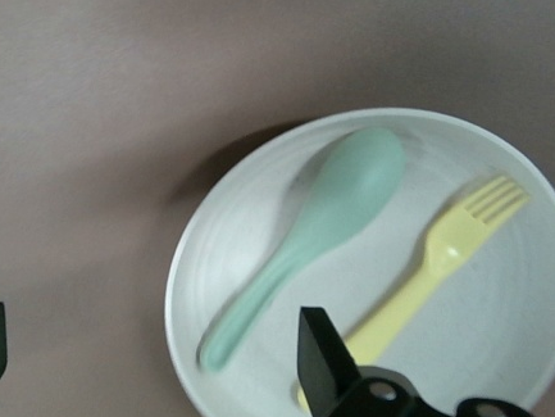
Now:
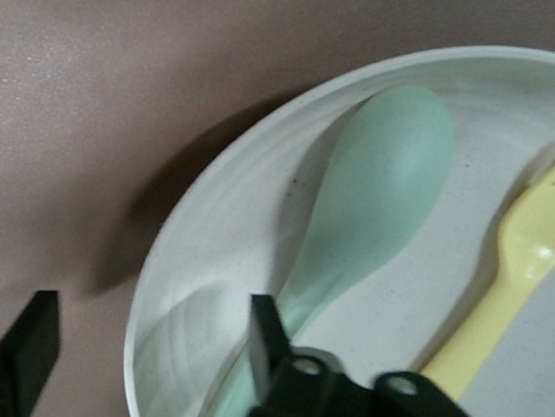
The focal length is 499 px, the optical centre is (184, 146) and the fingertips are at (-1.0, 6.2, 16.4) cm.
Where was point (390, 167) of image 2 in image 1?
[360, 179]
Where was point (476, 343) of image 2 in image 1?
[401, 310]
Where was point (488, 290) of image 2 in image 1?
[414, 274]
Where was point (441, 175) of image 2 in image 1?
[393, 190]
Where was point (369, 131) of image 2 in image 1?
[349, 153]
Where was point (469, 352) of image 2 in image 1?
[396, 316]
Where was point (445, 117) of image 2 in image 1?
[401, 152]
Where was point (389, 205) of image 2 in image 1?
[355, 203]
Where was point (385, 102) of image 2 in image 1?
[363, 135]
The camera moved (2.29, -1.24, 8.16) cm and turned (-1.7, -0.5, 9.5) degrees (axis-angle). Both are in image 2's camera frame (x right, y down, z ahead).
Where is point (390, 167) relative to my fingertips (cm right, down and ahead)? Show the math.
Same point in image 1: (360, 179)
Lens distortion: small
Without the rotation = (360, 179) rotated by (1.7, 0.5, -9.5) degrees = (367, 134)
Disparity in y = 134 − 167 = -33 px
Pixels from centre = 134 − 146 = -12 px
Depth = (focal length × move down − pixels from centre × move ahead) / disparity = (499 × (-1.24) − (-12) × 8.16) / (-33) = (-618.76 − (-97.92)) / (-33) = -520.84 / (-33) = 15.8 cm
Right of the camera = (x − centre x) × depth / focal length = (390 − 184) × 15.8 / 499 = 6.5 cm
Down from the camera = (y − centre y) × depth / focal length = (167 − 146) × 15.8 / 499 = 0.7 cm
From the fingertips = (right, down, depth) − fingertips = (6.5, 0.7, 15.8) − (-1.0, 6.2, 16.4) = (7.5, -5.5, -0.6) cm
If I closed now, would that point be between the fingertips? no
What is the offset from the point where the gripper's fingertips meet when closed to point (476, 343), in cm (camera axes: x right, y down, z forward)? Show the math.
Same point in image 1: (401, 310)
Lens distortion: small
Without the rotation = (401, 310) rotated by (1.7, 0.5, -9.5) degrees = (427, 256)
Disparity in y = 256 − 343 = -87 px
Pixels from centre = 256 − 146 = 110 px
Depth = (focal length × move down − pixels from centre × move ahead) / disparity = (499 × (-1.24) − 110 × 8.16) / (-87) = (-618.76 − 897.6) / (-87) = -1516.36 / (-87) = 17.4 cm
Right of the camera ≈ 10.3 cm
Down from the camera ≈ 7.0 cm
From the fingertips = (right, down, depth) − fingertips = (10.3, 7.0, 17.4) − (-1.0, 6.2, 16.4) = (11.3, 0.8, 1.0) cm
If I closed now, would that point be between the fingertips? no
